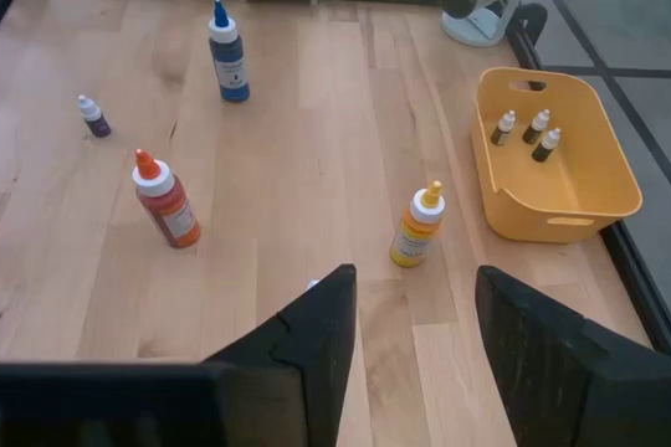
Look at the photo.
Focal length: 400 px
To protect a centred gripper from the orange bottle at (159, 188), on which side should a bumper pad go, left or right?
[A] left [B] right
A
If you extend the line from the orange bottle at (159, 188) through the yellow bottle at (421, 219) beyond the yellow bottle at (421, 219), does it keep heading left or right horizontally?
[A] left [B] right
B
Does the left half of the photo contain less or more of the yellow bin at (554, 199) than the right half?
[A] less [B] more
A
